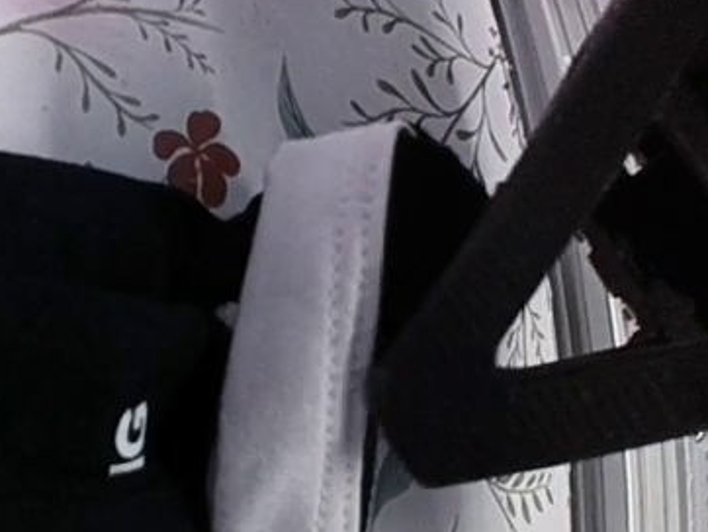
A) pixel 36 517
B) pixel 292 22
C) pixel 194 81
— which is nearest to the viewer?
pixel 36 517

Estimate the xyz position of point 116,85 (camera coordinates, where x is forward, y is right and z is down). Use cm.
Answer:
(10.5, -4.0, -3.1)

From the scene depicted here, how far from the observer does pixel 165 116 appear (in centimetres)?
11.1

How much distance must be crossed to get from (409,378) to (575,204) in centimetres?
2.7

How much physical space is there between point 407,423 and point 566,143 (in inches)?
1.40

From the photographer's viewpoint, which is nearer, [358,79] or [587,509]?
[358,79]

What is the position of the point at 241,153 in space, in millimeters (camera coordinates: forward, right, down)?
(122, -21, -21)

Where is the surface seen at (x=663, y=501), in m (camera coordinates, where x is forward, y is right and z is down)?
(0.242, 0.129, 0.093)

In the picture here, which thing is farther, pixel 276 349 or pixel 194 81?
pixel 194 81

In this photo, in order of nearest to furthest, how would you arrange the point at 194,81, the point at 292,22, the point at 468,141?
the point at 194,81 → the point at 292,22 → the point at 468,141

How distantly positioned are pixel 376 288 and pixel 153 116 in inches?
2.24

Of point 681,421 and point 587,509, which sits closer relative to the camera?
point 681,421

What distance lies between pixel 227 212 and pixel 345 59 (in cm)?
5.6

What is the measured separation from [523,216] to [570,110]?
0.013 metres

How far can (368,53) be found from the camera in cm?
15.8

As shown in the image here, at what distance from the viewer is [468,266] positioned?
0.073 metres

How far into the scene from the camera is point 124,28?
0.109 m

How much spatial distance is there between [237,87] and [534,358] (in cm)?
11.0

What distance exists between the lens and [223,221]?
11.4 centimetres

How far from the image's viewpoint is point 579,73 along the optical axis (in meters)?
0.070

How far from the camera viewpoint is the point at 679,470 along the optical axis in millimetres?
259

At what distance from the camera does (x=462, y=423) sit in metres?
0.072

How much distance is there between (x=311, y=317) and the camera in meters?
0.077
